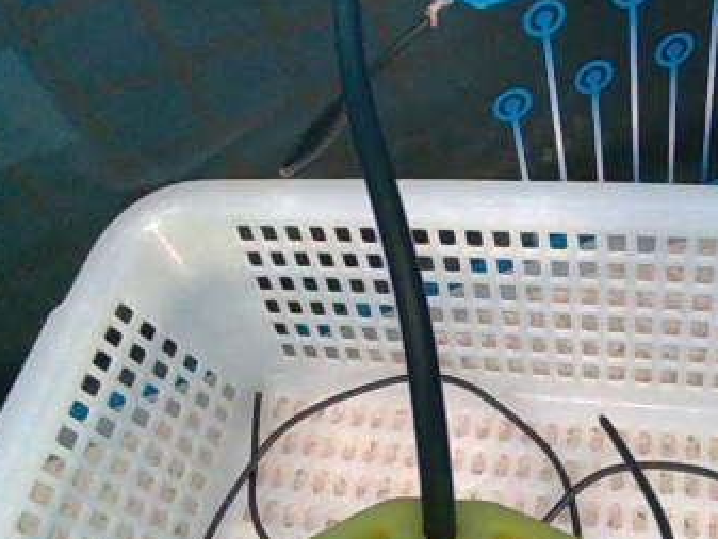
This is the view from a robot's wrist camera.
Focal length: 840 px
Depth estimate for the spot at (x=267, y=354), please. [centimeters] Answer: 38.6 centimeters
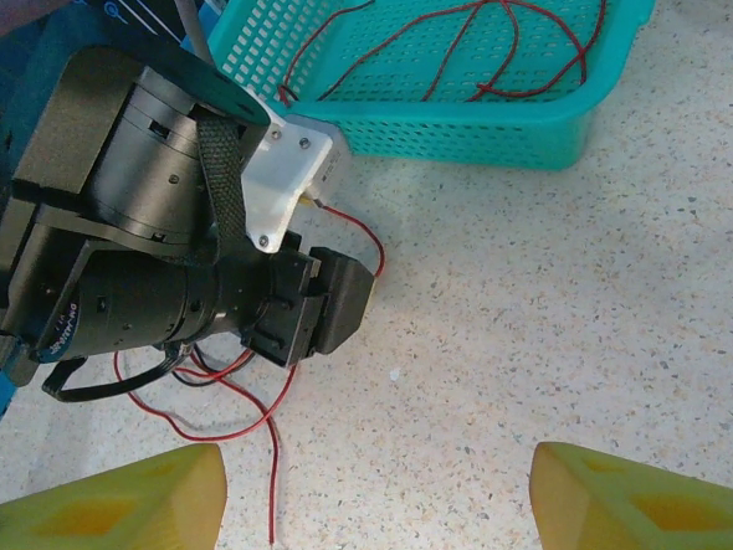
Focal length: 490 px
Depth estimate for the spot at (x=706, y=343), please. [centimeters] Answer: 26.2 centimeters
